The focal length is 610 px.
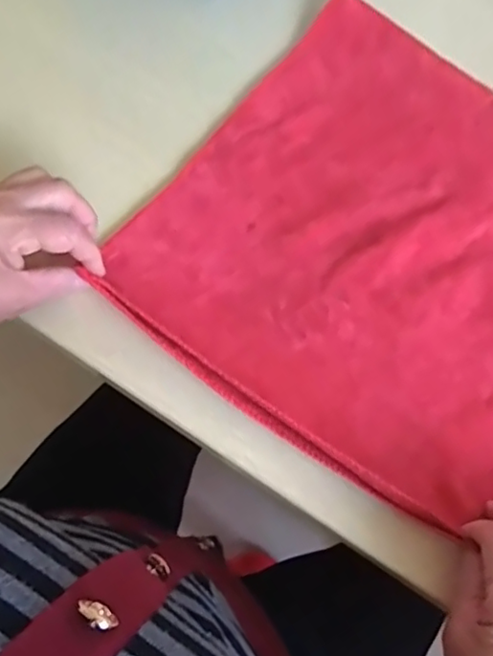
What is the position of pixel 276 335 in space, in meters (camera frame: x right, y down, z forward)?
(0.020, 0.008, 0.418)

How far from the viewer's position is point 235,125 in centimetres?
47.8

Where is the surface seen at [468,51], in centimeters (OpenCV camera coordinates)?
(18.2, -21.8, 56.0)

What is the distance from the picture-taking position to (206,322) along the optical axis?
0.42 m

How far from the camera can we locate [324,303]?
1.405 feet

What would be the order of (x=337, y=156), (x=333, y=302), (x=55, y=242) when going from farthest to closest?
(x=337, y=156) → (x=333, y=302) → (x=55, y=242)

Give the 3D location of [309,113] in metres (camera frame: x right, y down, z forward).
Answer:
(0.046, -0.149, 0.485)

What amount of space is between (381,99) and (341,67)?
39 millimetres

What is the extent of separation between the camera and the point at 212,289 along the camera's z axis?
0.43m

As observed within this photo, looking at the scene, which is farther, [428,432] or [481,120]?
[481,120]

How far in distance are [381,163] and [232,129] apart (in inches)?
4.33

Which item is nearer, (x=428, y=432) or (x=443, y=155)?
(x=428, y=432)

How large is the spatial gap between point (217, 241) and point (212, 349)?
80 mm

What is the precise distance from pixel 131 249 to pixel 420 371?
0.701 feet

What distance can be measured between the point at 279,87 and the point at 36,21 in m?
0.19

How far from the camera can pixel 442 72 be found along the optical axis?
0.50 metres

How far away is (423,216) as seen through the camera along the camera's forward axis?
45.5 cm

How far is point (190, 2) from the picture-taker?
1.749ft

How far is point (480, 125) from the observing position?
486mm

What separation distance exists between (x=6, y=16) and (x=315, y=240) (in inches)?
11.39

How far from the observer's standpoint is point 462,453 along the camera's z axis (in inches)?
15.21

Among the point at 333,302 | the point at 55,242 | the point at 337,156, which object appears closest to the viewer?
the point at 55,242
